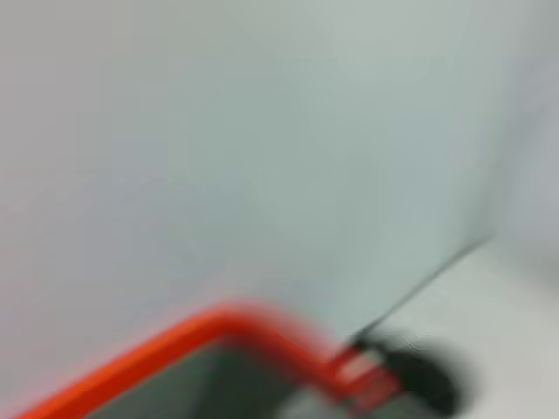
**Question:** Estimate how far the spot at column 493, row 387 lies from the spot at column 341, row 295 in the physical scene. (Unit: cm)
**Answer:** 21.2

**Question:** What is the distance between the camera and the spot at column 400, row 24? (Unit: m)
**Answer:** 0.390

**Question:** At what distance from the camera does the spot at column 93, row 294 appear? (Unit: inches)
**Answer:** 12.2

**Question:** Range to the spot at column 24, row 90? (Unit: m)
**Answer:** 0.229

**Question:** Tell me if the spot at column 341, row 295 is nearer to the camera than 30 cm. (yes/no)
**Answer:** no

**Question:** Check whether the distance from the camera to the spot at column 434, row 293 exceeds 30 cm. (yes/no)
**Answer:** yes

